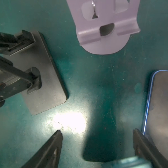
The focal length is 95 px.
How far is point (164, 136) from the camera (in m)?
0.148
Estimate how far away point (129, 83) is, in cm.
14.8
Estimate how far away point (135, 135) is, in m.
0.086
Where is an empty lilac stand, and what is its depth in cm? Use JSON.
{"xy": [105, 46], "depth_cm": 14.4}
